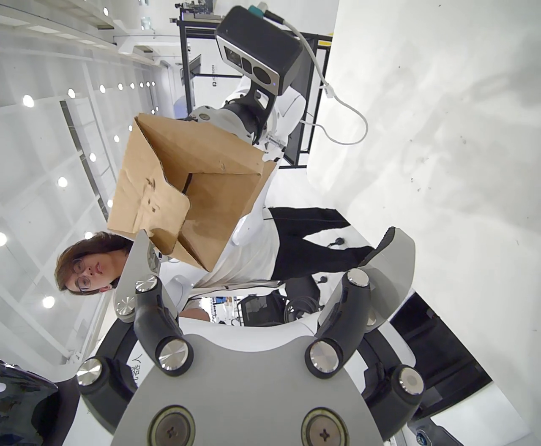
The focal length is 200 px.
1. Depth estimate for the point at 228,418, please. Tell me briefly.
The point at 228,418 sits about 0.048 meters away.
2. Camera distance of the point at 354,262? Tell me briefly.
The point at 354,262 sits about 0.997 meters away.
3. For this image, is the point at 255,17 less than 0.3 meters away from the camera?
Yep
